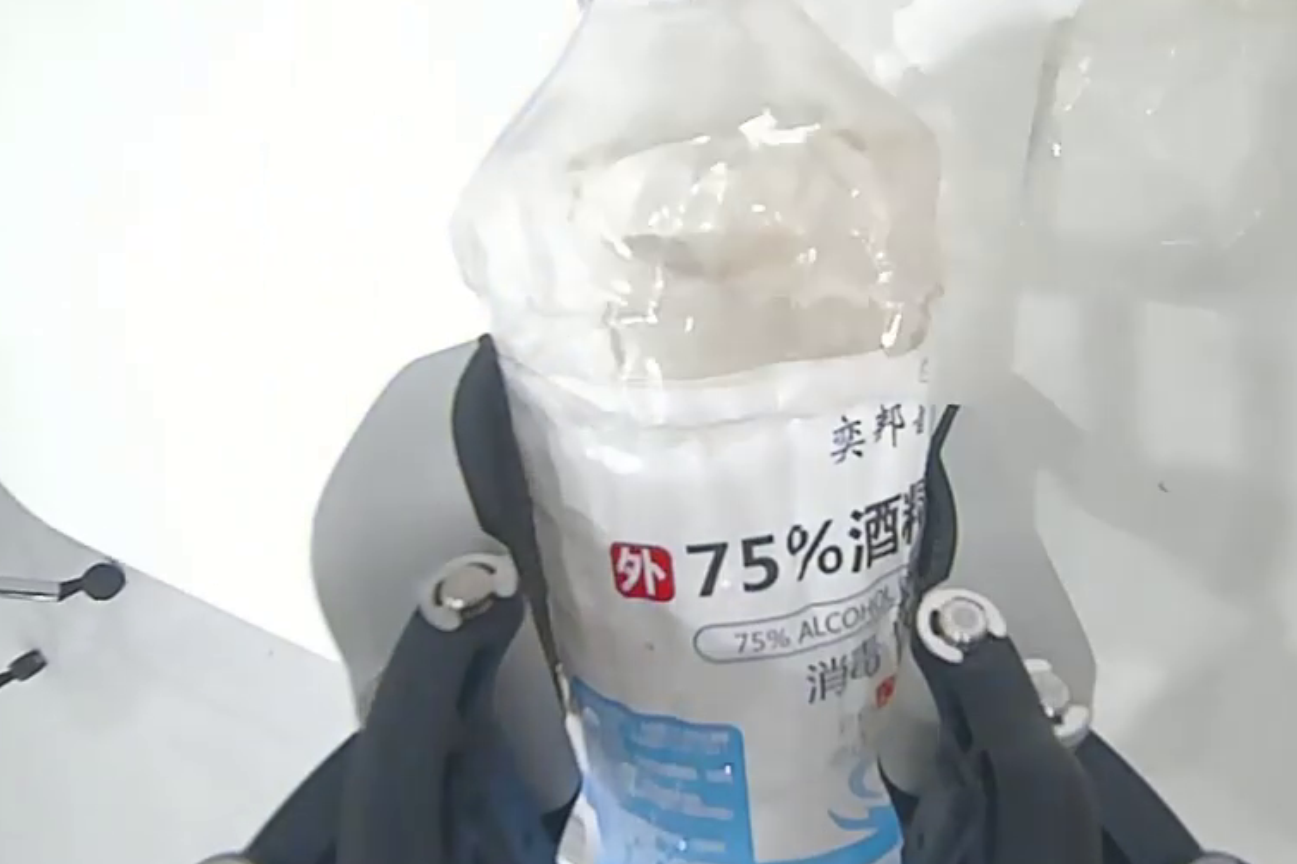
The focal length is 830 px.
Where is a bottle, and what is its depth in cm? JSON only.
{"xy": [700, 250], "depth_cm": 8.3}
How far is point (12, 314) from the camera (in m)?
0.231
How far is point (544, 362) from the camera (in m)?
0.093
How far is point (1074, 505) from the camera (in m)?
0.147
